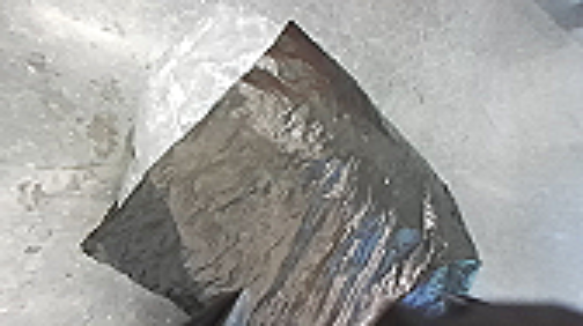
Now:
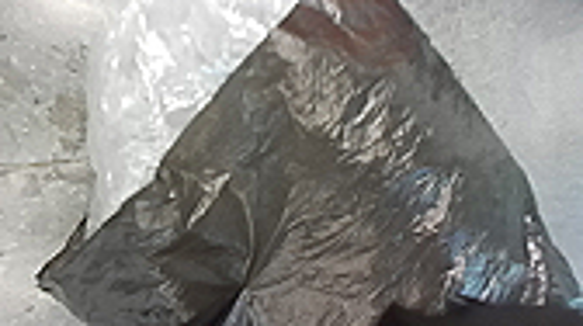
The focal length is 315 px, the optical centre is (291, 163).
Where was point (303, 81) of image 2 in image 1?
[254, 106]
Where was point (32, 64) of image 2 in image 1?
[77, 93]
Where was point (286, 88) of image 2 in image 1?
[244, 110]
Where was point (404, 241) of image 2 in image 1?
[318, 205]
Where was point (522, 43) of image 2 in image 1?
[482, 69]
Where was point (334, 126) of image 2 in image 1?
[274, 136]
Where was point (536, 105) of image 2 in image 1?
[498, 123]
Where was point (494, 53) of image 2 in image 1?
[455, 79]
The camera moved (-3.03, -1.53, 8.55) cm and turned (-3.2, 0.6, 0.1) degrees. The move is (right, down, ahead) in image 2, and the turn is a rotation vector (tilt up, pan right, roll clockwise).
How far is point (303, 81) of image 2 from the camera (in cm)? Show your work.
Same point in image 1: (254, 106)
Lens distortion: small
Without the rotation = (254, 106) rotated by (3.2, -0.6, -0.1) degrees = (250, 88)
Disparity in x = 250 − 303 = -53 px
Pixels from centre = 250 − 291 = -41 px
Depth = (focal length × move right − pixels from centre × move ahead) ÷ disparity = (315 × (-3.03) − (-41) × 8.55) ÷ (-53) = (-954.45 − (-350.55)) ÷ (-53) = -603.9 ÷ (-53) = 11.4 cm
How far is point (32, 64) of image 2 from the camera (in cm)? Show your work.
Same point in image 1: (77, 93)
Lens distortion: small
Without the rotation = (77, 93) rotated by (3.2, -0.6, -0.1) degrees = (69, 74)
Disparity in x = 69 − 32 = 37 px
Pixels from centre = 69 − 291 = -222 px
Depth = (focal length × move right − pixels from centre × move ahead) ÷ disparity = (315 × (-3.03) − (-222) × 8.55) ÷ 37 = (-954.45 − (-1898.1)) ÷ 37 = 943.65 ÷ 37 = 25.5 cm
